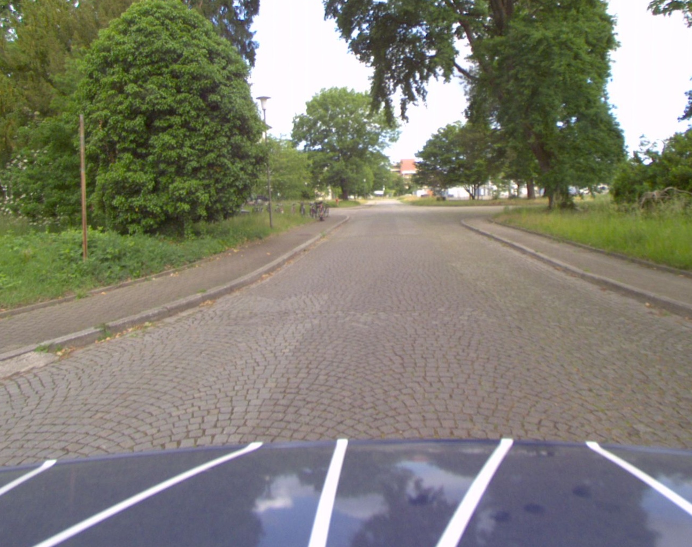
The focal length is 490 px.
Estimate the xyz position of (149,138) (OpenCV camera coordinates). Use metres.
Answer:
(-5.16, -3.51, 12.31)

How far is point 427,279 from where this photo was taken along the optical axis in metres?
9.44

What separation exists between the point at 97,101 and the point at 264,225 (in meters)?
8.91

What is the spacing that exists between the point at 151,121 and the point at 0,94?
10612 mm

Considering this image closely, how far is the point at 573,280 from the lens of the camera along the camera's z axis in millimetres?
9344

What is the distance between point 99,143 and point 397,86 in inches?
953

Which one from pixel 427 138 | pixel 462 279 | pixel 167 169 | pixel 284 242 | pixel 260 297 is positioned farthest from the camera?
pixel 427 138

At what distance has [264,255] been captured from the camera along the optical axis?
1373 centimetres

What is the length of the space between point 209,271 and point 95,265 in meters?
2.73

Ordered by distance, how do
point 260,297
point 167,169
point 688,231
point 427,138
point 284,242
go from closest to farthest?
1. point 260,297
2. point 688,231
3. point 167,169
4. point 284,242
5. point 427,138

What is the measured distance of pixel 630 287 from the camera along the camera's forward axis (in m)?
8.21

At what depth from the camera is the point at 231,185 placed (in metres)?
13.2

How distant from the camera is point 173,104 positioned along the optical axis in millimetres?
11725

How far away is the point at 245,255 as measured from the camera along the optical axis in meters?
13.8

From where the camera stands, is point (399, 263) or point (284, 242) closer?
point (399, 263)

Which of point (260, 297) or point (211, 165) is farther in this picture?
point (211, 165)

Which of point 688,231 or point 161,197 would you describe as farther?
point 161,197

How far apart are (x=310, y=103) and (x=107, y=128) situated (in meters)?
60.6

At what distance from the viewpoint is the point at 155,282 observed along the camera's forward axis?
9.34 meters

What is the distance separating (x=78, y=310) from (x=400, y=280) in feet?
17.7

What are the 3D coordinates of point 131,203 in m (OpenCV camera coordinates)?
(-5.38, -1.76, 11.99)

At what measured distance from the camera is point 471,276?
9937mm

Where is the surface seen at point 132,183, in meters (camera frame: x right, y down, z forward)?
(-5.29, -2.22, 11.78)
